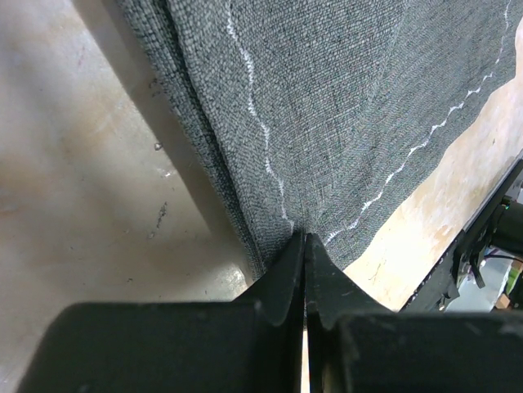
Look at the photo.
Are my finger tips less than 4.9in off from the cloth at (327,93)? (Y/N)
Y
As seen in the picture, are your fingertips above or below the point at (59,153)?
below
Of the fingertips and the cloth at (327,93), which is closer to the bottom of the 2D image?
the fingertips
